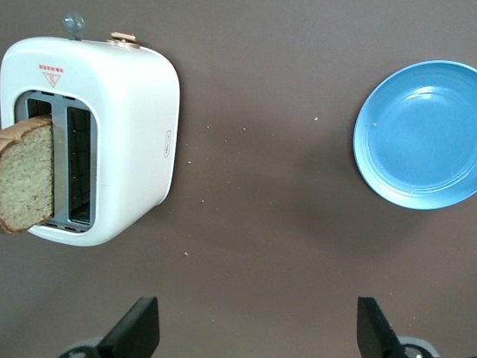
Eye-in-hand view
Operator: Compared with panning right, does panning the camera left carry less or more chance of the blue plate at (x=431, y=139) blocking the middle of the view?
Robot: less
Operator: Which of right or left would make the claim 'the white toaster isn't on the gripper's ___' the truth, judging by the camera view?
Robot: right
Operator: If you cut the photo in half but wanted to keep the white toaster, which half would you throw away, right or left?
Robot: right
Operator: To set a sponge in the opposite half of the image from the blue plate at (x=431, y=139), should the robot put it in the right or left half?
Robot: left
